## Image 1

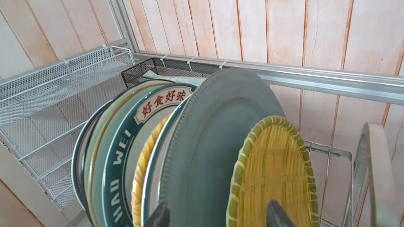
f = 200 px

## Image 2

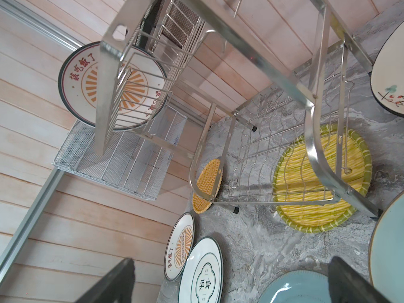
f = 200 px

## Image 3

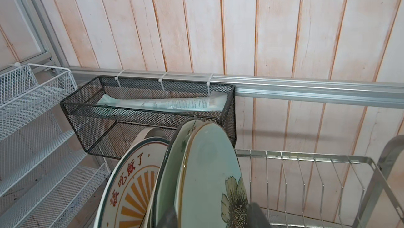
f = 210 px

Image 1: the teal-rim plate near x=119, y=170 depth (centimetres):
19.0
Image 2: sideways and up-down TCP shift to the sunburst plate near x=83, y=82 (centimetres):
26.3 to the left, then 3.5 up
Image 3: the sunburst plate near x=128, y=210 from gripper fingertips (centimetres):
14.8
